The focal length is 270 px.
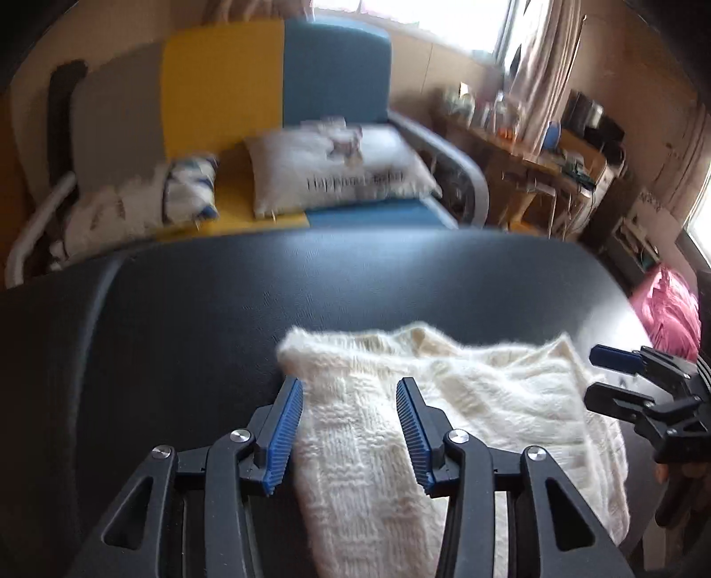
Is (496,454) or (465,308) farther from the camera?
(465,308)

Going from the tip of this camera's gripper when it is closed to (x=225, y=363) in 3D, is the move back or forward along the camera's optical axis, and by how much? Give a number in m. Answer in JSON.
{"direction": "forward", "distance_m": 0.064}

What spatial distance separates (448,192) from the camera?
727mm

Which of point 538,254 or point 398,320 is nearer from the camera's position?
point 398,320

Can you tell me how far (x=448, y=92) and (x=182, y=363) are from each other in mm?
1405

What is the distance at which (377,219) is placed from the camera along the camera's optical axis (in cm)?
66.2

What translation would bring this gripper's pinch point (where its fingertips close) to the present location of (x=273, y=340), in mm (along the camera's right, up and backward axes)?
(-61, 9, -84)

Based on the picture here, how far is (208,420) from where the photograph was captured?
0.166m

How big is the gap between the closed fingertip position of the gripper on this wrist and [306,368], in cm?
3.0

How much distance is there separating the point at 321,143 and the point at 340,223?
24.6cm

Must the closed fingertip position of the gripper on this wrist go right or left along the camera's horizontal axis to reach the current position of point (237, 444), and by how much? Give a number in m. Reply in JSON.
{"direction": "left", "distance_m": 0.036}

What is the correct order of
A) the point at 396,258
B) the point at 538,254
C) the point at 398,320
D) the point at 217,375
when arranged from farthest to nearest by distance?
the point at 538,254 → the point at 396,258 → the point at 398,320 → the point at 217,375

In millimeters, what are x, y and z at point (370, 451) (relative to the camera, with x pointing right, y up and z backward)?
(10, -67, -117)

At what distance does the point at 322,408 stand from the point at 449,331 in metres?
0.155

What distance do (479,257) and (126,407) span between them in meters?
0.412

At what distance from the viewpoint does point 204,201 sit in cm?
52.7

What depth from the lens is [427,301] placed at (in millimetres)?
262

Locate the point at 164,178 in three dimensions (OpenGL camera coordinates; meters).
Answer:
(-0.453, 0.319, -0.499)

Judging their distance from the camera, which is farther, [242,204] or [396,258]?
[242,204]

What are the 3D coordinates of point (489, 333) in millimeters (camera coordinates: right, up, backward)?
(139, -25, -247)

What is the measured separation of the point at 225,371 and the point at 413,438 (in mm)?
157

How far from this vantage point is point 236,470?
64 mm

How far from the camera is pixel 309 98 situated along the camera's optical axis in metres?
0.658

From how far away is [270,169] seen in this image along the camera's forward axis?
602mm

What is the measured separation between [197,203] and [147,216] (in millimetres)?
126

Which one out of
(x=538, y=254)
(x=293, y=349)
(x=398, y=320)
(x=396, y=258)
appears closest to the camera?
(x=293, y=349)

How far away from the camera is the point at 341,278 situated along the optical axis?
26.5 cm
